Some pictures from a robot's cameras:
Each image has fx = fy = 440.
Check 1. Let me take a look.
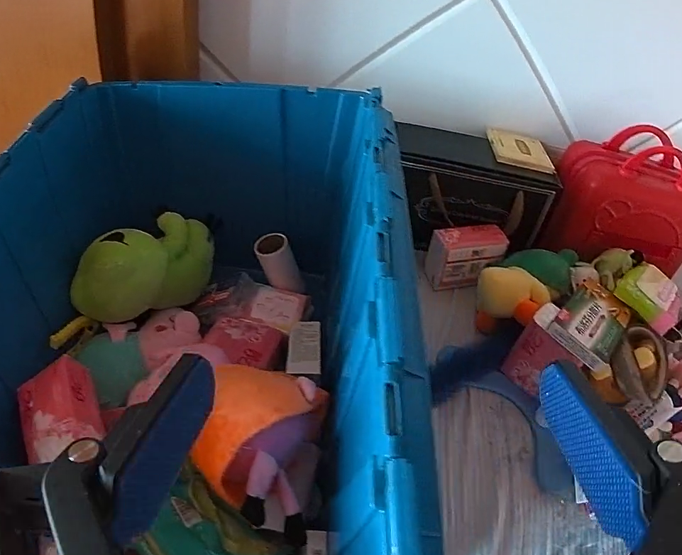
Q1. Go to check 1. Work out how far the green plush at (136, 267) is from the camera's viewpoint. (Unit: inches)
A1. 18.1 in

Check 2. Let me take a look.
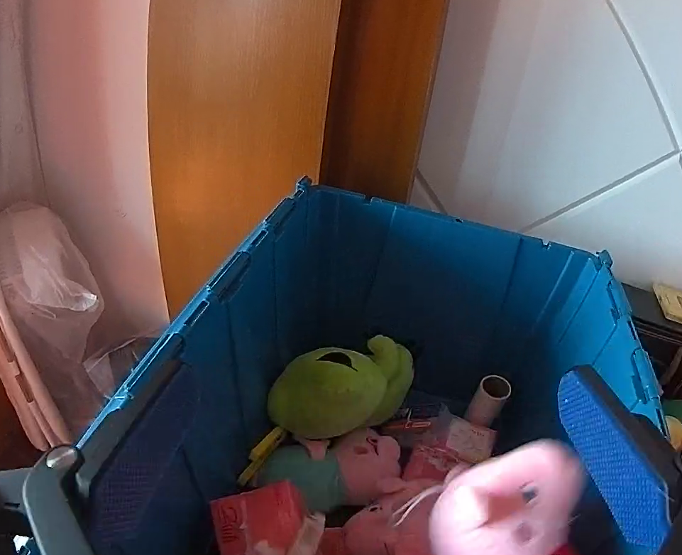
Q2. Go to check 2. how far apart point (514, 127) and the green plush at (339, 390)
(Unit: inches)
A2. 18.6 in

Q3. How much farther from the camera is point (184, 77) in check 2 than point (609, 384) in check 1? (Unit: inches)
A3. 3.3 in

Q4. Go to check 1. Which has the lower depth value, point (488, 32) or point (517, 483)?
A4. Point (517, 483)

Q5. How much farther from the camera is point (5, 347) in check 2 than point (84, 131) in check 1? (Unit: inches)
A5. 15.5 in

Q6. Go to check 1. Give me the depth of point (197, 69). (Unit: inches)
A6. 23.4 in

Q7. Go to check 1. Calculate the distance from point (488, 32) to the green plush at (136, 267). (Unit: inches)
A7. 23.8 in

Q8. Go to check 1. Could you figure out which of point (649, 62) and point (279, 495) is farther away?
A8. Point (649, 62)

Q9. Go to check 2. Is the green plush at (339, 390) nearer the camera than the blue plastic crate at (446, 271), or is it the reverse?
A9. The green plush

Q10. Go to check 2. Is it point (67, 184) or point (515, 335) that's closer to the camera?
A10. Point (515, 335)

